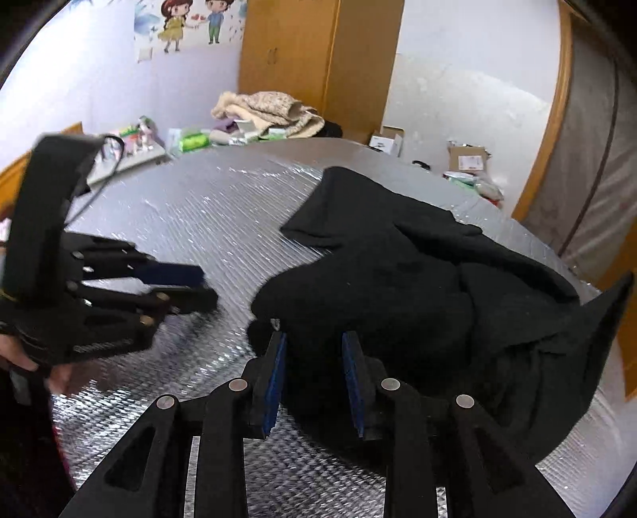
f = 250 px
### How much distance separates the camera from the point at (272, 363)?
about 0.085 m

### What's the depth of the point at (332, 303) in this frame?
about 0.125 m

### Can you tell how far the point at (146, 160) is from the camera?
about 0.803 m

### please estimate depth for the point at (476, 107)
about 0.849 m

### Estimate depth: the point at (310, 458).
about 0.098 m

